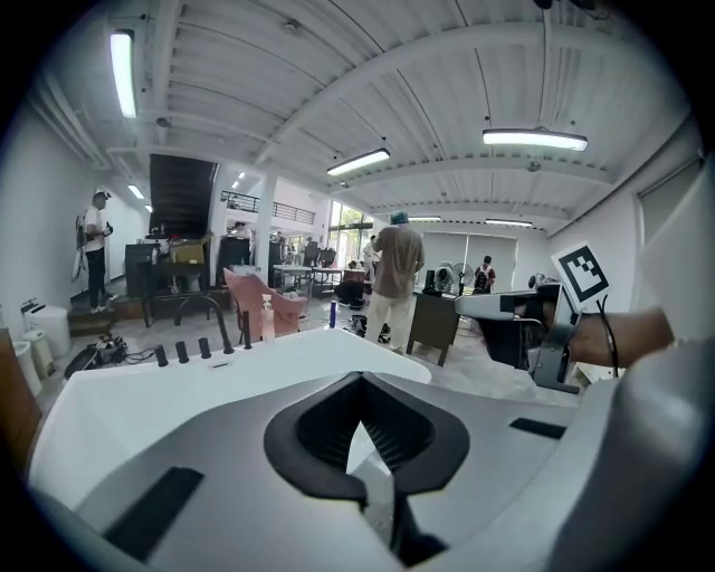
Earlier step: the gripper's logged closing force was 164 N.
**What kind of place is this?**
It is a large indoor workspace with white walls and a high ceiling with strip lights.

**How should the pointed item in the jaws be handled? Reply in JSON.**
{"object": "pointed item in the jaws", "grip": "steady and firm", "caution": "keep the tip away from people"}

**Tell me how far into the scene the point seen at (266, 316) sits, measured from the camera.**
roughly 2.5 feet

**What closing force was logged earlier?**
The logged closing force was 164 N.

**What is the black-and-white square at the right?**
It is a printed fiducial marker on a white card.

